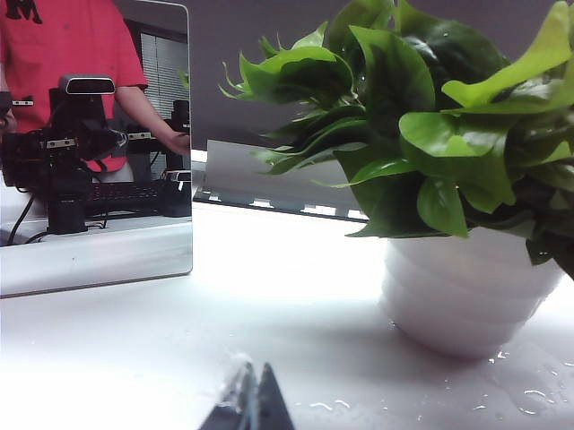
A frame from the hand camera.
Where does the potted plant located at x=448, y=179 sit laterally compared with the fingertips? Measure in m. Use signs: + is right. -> 0.089
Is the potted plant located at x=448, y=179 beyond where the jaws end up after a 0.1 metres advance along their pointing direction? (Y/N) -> Y
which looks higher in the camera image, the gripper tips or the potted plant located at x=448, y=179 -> the potted plant located at x=448, y=179
